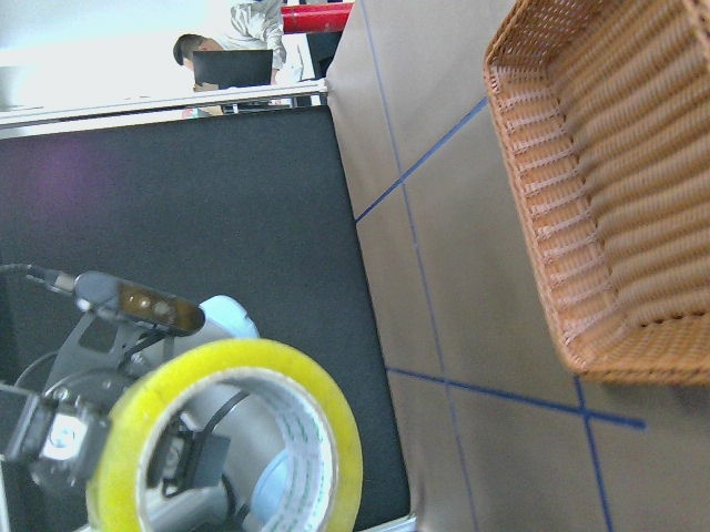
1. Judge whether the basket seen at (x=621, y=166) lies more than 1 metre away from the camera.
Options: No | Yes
No
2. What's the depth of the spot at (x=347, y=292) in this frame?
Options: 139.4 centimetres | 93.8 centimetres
139.4 centimetres
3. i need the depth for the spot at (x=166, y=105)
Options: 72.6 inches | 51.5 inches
51.5 inches
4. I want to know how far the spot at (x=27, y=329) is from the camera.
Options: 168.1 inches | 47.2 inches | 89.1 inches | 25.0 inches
47.2 inches
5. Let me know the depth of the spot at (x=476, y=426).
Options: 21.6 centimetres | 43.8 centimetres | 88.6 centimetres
88.6 centimetres
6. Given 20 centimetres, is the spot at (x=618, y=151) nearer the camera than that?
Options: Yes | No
No
